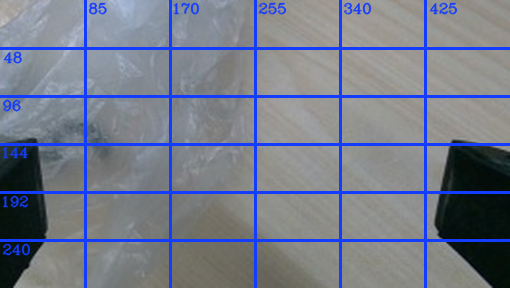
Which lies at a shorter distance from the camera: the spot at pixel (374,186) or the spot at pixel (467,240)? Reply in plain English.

Looks like the spot at pixel (467,240).

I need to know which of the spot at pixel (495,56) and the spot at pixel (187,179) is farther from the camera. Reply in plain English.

The farther one is the spot at pixel (495,56).

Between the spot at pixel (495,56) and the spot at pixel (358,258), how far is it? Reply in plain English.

I get 10.9 cm.

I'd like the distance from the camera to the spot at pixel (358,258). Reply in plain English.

That's 16.4 cm.

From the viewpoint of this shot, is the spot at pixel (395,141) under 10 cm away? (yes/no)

No

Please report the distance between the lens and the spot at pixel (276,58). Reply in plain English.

The depth is 18.4 cm.

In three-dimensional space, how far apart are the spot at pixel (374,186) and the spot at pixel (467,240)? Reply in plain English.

Around 8.1 cm.

